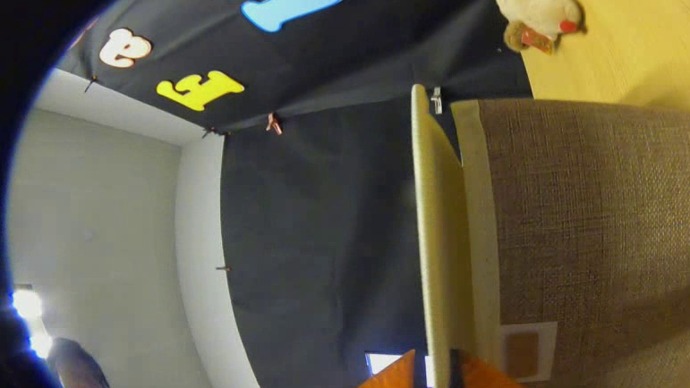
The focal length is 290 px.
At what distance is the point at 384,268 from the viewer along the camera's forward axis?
1013 mm

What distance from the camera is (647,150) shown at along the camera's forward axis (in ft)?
0.256

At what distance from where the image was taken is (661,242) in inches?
2.82

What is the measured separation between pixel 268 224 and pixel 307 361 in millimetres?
727

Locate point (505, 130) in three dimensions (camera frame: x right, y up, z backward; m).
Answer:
(0.063, 0.033, -0.106)

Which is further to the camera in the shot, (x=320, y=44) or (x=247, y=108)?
(x=247, y=108)

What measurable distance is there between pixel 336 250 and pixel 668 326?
3.565 ft

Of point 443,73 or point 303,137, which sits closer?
point 443,73

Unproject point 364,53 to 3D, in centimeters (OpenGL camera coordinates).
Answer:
(2.6, 55.6, -91.1)

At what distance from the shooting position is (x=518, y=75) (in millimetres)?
783

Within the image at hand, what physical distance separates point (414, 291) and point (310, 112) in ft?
3.150

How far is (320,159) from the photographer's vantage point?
1.208 m

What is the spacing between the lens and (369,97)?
111.2 cm

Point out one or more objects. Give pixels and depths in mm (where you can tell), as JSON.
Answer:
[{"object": "cream lid", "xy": [437, 257]}, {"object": "woven-fabric storage box", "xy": [608, 257], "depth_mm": 84}, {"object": "wooden table", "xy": [687, 32]}, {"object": "plush toy", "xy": [537, 9]}]

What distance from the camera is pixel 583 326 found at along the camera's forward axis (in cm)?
8.5

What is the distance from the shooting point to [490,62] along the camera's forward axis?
2.637 feet

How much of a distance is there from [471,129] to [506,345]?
0.112 meters

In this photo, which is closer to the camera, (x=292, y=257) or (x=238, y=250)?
(x=292, y=257)
